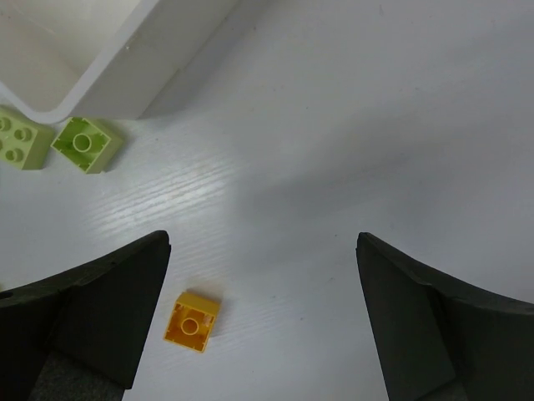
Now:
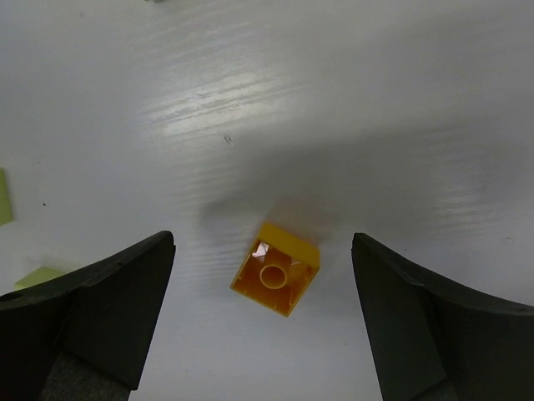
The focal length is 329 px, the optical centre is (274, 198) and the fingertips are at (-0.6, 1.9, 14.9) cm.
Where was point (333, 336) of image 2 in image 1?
[239, 364]
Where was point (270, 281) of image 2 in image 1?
[188, 330]
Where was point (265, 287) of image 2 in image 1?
[184, 334]
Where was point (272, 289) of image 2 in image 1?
[189, 335]
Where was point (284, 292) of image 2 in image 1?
[199, 337]
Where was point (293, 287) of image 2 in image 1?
[204, 333]
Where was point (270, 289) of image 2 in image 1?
[188, 335]
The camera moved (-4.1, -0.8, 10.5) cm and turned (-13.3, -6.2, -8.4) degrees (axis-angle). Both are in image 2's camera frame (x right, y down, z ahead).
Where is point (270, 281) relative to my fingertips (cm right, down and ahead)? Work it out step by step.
Match in image 1: (188, 330)
Lens distortion: small
With the camera's turn undone = (188, 330) rotated by (13.3, 6.2, 8.4) degrees = (217, 236)
Disparity in x = 217 − 270 = -53 px
Pixels from centre = 217 − 274 = -57 px
Depth = (focal length × move right − pixels from centre × move ahead) ÷ disparity = (329 × (-4.1) − (-57) × 10.5) ÷ (-53) = (-1348.9 − (-598.5)) ÷ (-53) = -750.4 ÷ (-53) = 14.2 cm
Right of the camera = (x − centre x) × depth ÷ focal length = (270 − 274) × 14.2 ÷ 329 = -0.2 cm
Down from the camera = (y − centre y) × depth ÷ focal length = (281 − 198) × 14.2 ÷ 329 = 3.6 cm
From the fingertips = (right, down, depth) − fingertips = (-0.2, 3.6, 14.2) − (-0.6, 1.9, 14.9) = (0.4, 1.7, -0.7) cm
Would closing now pinch that exact spot? yes
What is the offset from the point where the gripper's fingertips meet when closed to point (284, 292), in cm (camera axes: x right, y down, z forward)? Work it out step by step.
Match in image 1: (199, 337)
Lens distortion: small
With the camera's turn undone = (199, 337) rotated by (13.3, 6.2, 8.4) degrees = (227, 243)
Disparity in x = 227 − 284 = -57 px
Pixels from centre = 227 − 274 = -47 px
Depth = (focal length × move right − pixels from centre × move ahead) ÷ disparity = (329 × (-4.1) − (-47) × 10.5) ÷ (-57) = (-1348.9 − (-493.5)) ÷ (-57) = -855.4 ÷ (-57) = 15.0 cm
Right of the camera = (x − centre x) × depth ÷ focal length = (284 − 274) × 15.0 ÷ 329 = 0.5 cm
Down from the camera = (y − centre y) × depth ÷ focal length = (292 − 198) × 15.0 ÷ 329 = 4.3 cm
From the fingertips = (right, down, depth) − fingertips = (0.5, 4.3, 15.0) − (-0.6, 1.9, 14.9) = (1.1, 2.4, 0.1) cm
Would closing now pinch that exact spot? maybe
